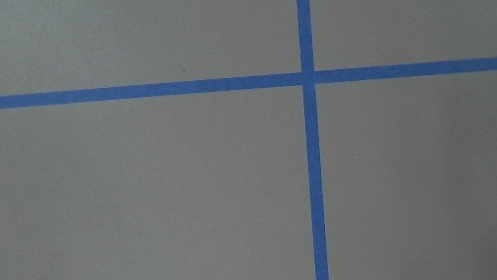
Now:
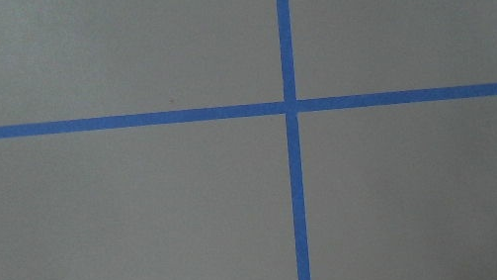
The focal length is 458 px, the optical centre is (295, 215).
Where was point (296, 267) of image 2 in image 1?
[313, 245]
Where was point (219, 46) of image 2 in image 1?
[234, 14]
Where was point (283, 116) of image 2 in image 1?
[300, 88]
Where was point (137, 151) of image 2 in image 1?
[148, 123]
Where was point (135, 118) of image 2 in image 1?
[146, 88]
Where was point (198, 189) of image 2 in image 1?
[211, 163]
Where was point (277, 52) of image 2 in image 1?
[294, 21]
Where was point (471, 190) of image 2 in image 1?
[496, 167]
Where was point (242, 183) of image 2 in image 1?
[257, 157]
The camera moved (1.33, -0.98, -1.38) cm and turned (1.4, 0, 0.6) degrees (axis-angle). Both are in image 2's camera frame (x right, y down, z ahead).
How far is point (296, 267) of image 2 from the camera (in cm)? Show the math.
In image 1: (313, 245)
Lens distortion: small
Without the rotation = (313, 245) rotated by (-1.4, 0, -0.6) degrees = (313, 256)
Shift in x = 313 - 296 = 17 px
Pixels from centre = 313 - 295 = 18 px
Depth = (focal length * move right - pixels from centre * move ahead) / shift = (458 * 1.33 - 18 * (-1.38)) / 17 = (609.14 - (-24.84)) / 17 = 633.98 / 17 = 37.3 cm
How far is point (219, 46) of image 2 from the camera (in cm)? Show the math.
In image 1: (234, 14)
Lens distortion: small
Without the rotation = (234, 14) rotated by (-1.4, 0, -0.6) degrees = (233, 28)
Shift in y = 28 - 46 = -18 px
Pixels from centre = 28 - 215 = -187 px
Depth = (focal length * move down - pixels from centre * move ahead) / shift = (458 * (-0.98) - (-187) * (-1.38)) / (-18) = (-448.84 - 258.06) / (-18) = -706.9 / (-18) = 39.3 cm
